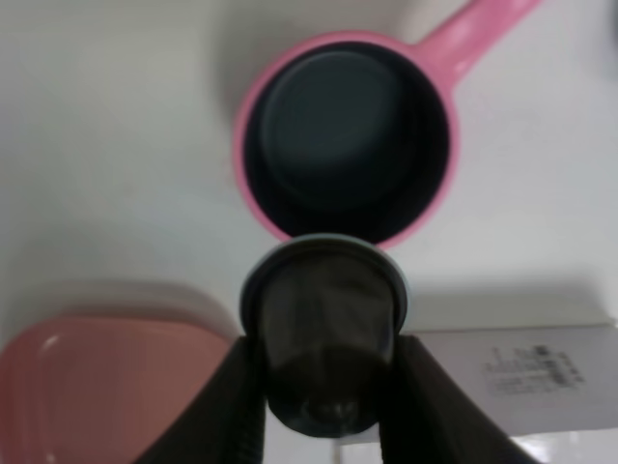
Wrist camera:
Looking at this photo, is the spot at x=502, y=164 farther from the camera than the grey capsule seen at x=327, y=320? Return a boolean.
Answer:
True
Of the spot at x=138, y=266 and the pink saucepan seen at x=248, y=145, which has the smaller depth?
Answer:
The pink saucepan seen at x=248, y=145
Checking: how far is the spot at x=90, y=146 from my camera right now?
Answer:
28 cm
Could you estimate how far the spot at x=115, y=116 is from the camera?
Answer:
27 cm
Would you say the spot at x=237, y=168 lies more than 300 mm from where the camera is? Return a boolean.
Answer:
False
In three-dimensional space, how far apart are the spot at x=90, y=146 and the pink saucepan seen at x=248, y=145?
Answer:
9 cm
